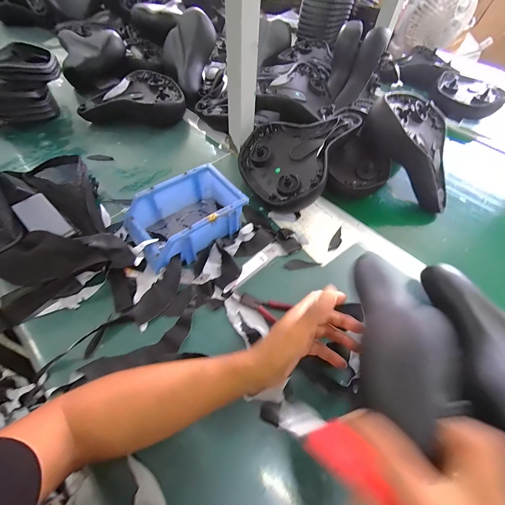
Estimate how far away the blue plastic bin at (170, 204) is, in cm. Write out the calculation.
Edge pixels: (147, 263), (247, 197)
True size ≈ 20.2 cm
Size in pixels = √((247 - 147)² + (263 - 197)²) = 120 px
Focal length ≈ 260 px
Distance from the camera = focal length · true size / size in pixels = 260 · 20.2 / 120 = 43.8 cm
